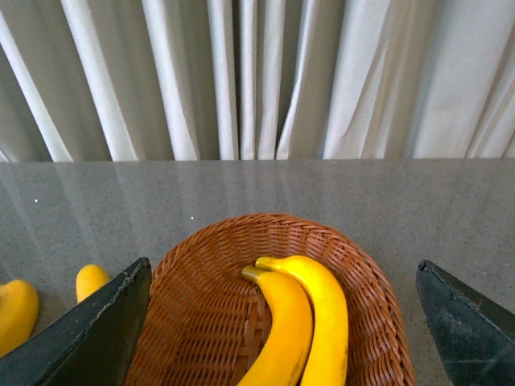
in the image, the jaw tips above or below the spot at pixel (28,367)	above
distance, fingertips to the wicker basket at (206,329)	26 cm
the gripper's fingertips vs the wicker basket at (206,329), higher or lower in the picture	higher
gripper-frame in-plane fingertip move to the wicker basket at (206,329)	6 cm to the left, 21 cm down
